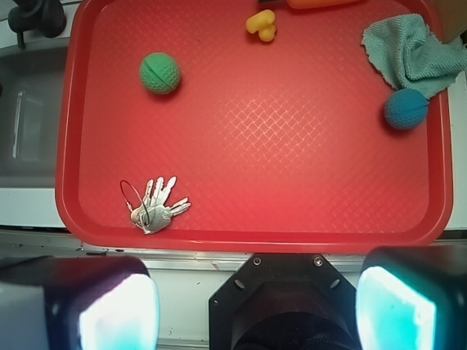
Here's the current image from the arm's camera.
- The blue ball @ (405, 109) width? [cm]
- 4.0 centimetres
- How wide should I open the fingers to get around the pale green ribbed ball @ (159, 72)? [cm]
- Looks like 3.9 centimetres.
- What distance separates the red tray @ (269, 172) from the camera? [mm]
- 283 millimetres or so.
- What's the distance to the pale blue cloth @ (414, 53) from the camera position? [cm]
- About 27.2 centimetres.
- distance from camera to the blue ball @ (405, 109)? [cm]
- 24.6 centimetres or so.
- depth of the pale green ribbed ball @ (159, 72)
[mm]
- That's 258 millimetres.
